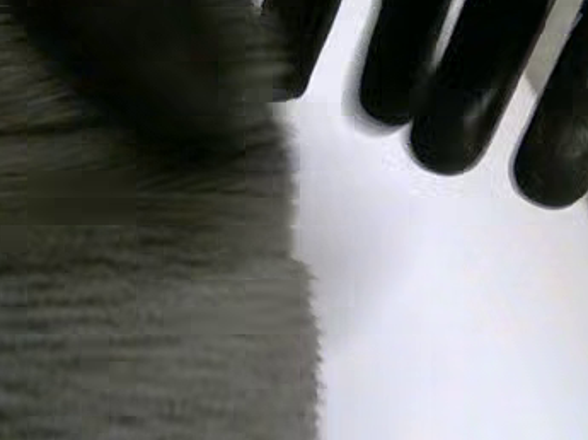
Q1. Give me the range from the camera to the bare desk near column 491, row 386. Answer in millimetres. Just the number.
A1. 287

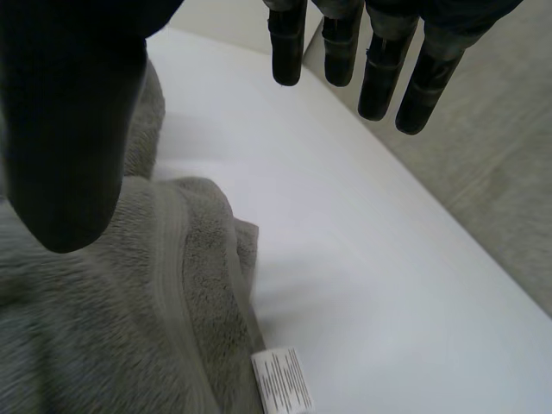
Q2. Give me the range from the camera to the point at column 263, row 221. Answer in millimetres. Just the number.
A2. 397

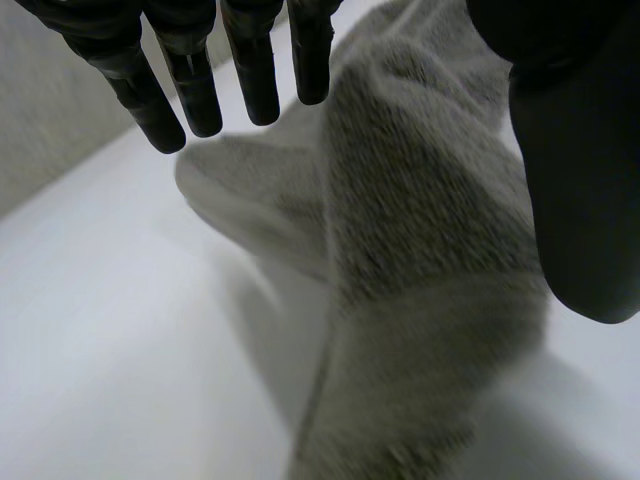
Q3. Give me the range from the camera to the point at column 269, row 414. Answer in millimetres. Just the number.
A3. 213

